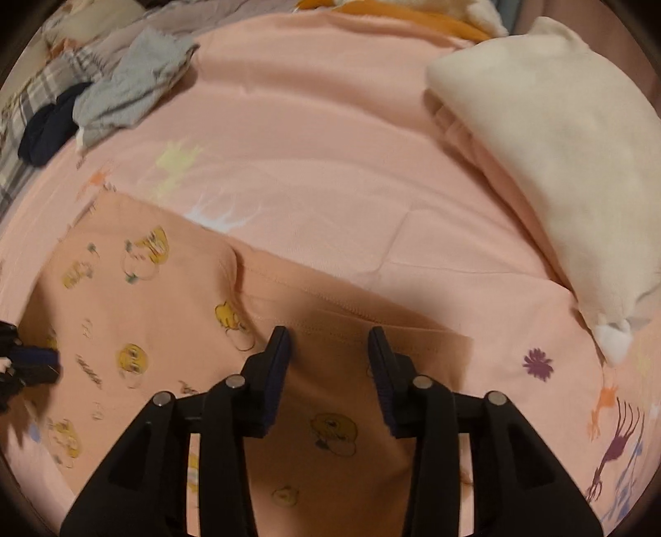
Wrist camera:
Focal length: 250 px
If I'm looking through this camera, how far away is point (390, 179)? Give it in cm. 18.2 centimeters
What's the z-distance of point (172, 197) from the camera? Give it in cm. 17.9 centimeters
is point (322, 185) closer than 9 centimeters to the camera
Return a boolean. false
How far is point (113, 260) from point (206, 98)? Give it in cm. 26.9 centimeters
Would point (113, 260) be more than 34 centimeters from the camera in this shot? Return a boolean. false
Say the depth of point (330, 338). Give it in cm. 12.5 centimeters
